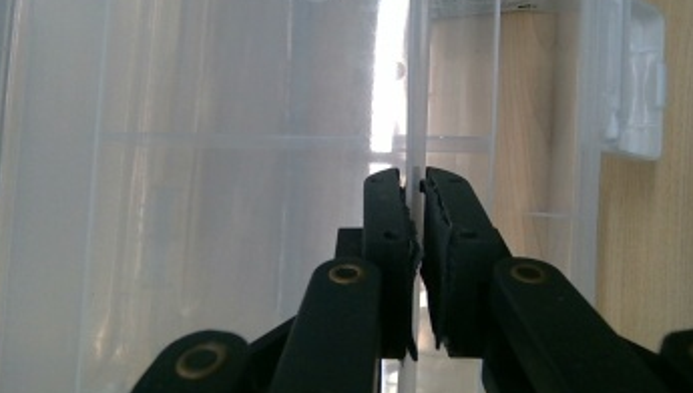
is the point at (452, 265) more distant from the lens than the point at (491, 163) -> No
Distance, the point at (171, 123) to the point at (491, 163)? Answer in a sentence. -> I get 7.2 inches.
For this image, determine the depth of the point at (513, 93). Answer in a sentence. -> Its depth is about 10.0 inches.
Say which is nearer to the lens: the point at (332, 9) or the point at (171, 123). Tell me briefly. -> The point at (332, 9), I think.
What's the camera's distance to the point at (193, 163)? Tell me briefly. -> Depth: 9.0 inches.
